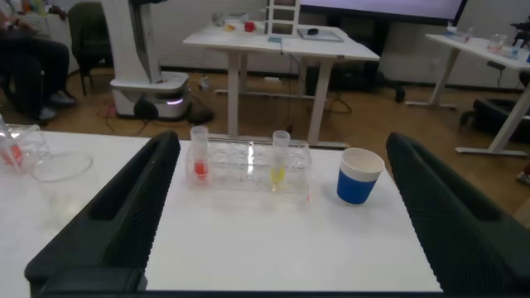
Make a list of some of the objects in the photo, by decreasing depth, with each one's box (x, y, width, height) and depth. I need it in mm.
1. white desk: [19, 13, 60, 61]; 2728 mm
2. dark chair: [68, 2, 45, 93]; 2566 mm
3. white desk: [407, 35, 123, 121]; 2127 mm
4. red object: [244, 22, 12, 10]; 2017 mm
5. clear plastic beaker: [488, 34, 20, 20]; 2008 mm
6. white desk: [183, 26, 196, 119]; 1628 mm
7. clear test tube rack: [0, 125, 50, 50]; 540 mm
8. red object: [0, 145, 23, 21]; 533 mm
9. red object: [195, 161, 13, 19]; 522 mm
10. clear test tube rack: [186, 139, 125, 59]; 518 mm
11. clear plastic beaker: [271, 131, 20, 58]; 483 mm
12. clear plastic test tube: [190, 126, 19, 54]; 482 mm
13. blue and white cup: [337, 148, 48, 56]; 466 mm
14. white desk: [146, 150, 295, 142]; 435 mm
15. white desk: [0, 132, 148, 165]; 420 mm
16. clear plastic beaker: [31, 152, 68, 79]; 382 mm

